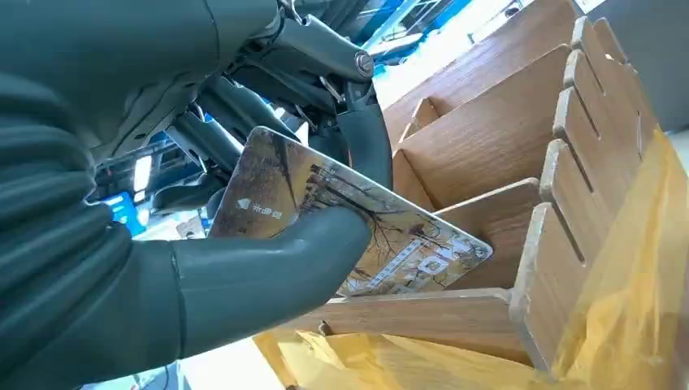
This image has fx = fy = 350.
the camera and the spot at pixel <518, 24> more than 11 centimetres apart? Yes.
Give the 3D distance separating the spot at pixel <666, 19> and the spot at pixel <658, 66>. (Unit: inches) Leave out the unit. 1.4
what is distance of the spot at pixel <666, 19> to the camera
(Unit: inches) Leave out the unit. 9.9
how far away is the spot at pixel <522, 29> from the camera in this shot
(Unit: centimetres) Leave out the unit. 16.7
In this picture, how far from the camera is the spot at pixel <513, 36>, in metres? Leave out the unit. 0.171
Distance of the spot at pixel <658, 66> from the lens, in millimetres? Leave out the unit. 269
